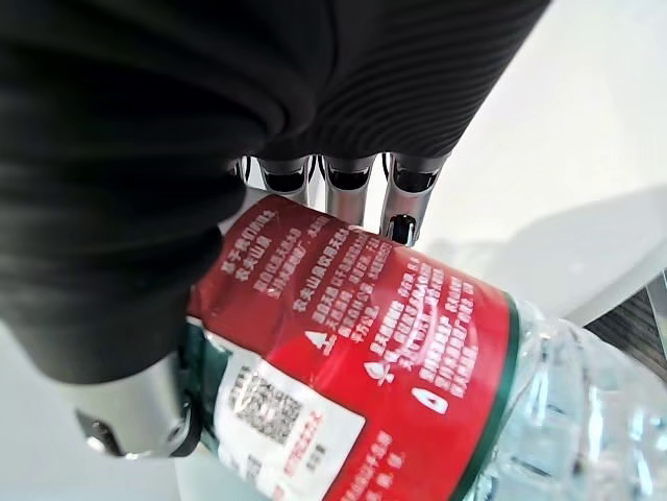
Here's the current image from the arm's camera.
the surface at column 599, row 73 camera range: 18.3 centimetres
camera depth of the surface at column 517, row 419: 7.3 centimetres
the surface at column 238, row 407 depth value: 7.6 centimetres
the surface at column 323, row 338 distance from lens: 7.6 centimetres
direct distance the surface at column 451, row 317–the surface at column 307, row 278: 3.8 centimetres
